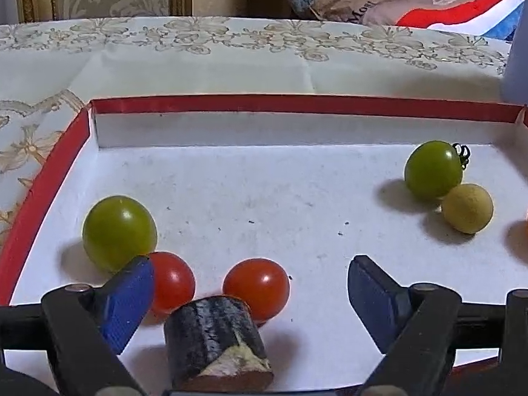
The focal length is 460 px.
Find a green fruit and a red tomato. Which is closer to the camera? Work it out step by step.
Green fruit: pixel (433, 169), depth: about 24.2 cm
Red tomato: pixel (257, 281), depth: about 17.5 cm
Comparison: 17.5 < 24.2
Closer to the camera: red tomato
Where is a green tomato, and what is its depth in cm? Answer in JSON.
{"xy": [120, 232], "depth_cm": 18.8}
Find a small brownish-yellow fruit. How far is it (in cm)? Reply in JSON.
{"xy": [467, 207], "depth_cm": 22.3}
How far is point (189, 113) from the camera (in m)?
0.285
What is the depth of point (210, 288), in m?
0.199
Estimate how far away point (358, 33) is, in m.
0.548
